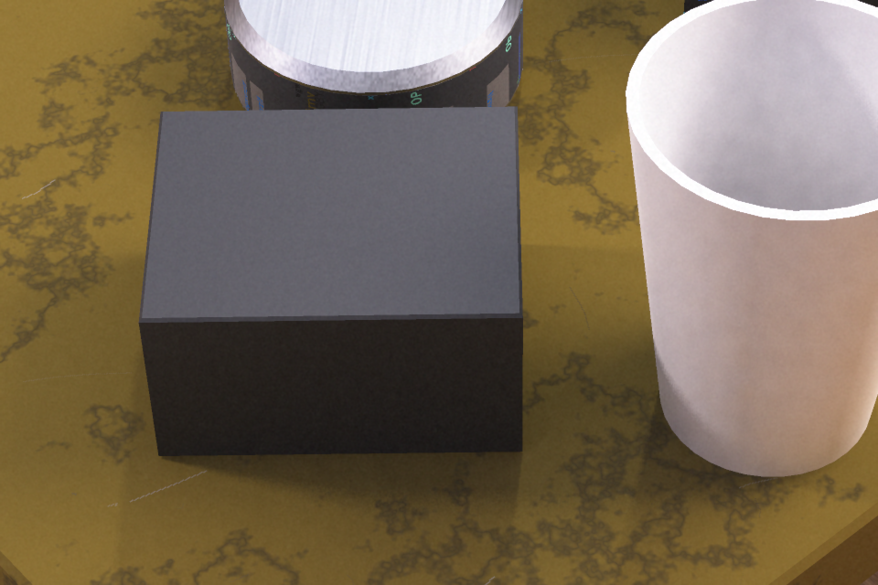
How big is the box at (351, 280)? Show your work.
Actual span ≈ 9.3 cm
Opposite edges: (143, 283), (522, 279)
Span in pixels = √((522 - 143)² + (283 - 279)²) = 379 px
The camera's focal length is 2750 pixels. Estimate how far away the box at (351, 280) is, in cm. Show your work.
Distance = focal length × actual span / span in pixels = 2750 × 9.3 / 379 = 67.5 cm
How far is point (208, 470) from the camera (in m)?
0.701
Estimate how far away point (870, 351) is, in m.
0.664
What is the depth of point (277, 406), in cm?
69.0
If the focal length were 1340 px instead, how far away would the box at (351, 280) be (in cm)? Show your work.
Distance = focal length × actual span / span in pixels = 1340 × 9.3 / 379 = 32.9 cm
